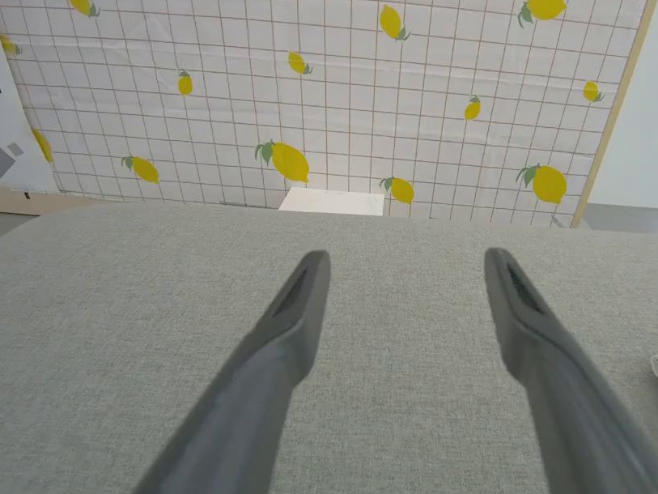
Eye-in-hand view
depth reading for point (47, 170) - 105.7 centimetres
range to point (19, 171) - 107.1 centimetres
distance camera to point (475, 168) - 86.1 centimetres
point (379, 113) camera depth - 83.1 centimetres
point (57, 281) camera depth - 34.3 centimetres
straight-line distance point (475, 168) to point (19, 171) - 111.0 centimetres
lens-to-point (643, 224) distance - 103.9 centimetres
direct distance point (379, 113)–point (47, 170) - 82.6 centimetres
